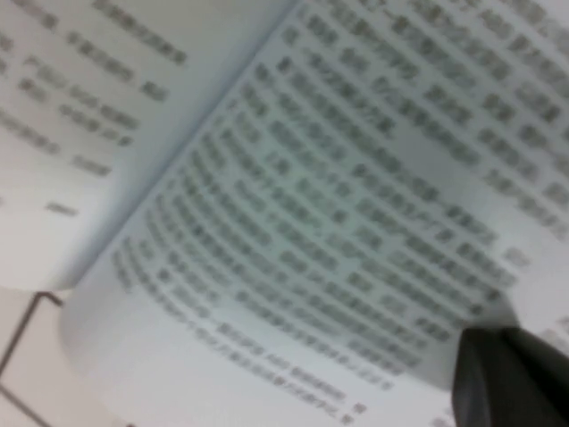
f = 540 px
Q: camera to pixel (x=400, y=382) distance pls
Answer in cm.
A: 12.6
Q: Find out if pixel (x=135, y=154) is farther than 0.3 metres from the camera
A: no
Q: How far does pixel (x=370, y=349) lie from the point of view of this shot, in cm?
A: 12.3
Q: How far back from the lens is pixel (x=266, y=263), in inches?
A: 4.8
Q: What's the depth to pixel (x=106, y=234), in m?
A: 0.143
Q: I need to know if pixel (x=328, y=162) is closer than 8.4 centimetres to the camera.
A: no
